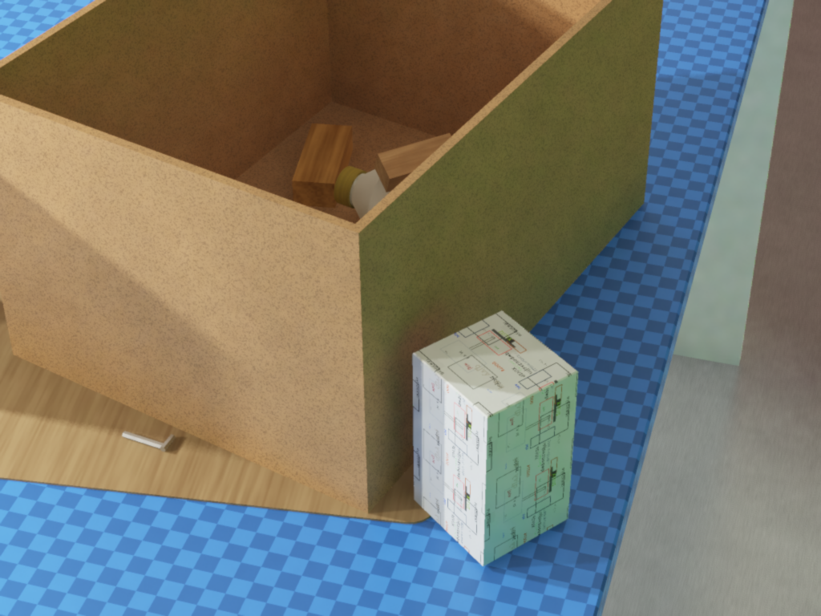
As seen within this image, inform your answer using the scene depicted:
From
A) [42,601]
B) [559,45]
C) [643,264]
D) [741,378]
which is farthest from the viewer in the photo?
[741,378]

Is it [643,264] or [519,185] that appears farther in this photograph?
[643,264]

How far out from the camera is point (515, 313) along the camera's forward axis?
1.18 metres

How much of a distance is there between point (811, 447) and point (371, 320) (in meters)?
1.31

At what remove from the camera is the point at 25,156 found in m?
1.06

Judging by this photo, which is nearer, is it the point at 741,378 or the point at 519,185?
the point at 519,185

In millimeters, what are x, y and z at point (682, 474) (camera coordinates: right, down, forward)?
(343, 210, 2128)

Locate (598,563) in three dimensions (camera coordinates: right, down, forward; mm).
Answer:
(116, 157, 1039)

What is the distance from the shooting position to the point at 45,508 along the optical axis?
108.0 cm

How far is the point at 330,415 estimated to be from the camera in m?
1.04

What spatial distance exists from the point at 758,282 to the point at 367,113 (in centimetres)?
114.0

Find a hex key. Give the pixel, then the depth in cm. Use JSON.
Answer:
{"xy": [150, 441], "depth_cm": 112.0}

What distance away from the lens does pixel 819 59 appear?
292.2cm

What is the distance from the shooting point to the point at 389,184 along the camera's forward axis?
1224mm

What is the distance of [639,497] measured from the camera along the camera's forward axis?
2.10 meters

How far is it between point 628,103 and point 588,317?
159 millimetres

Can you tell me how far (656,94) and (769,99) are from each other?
609 millimetres

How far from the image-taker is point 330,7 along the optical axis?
1394mm
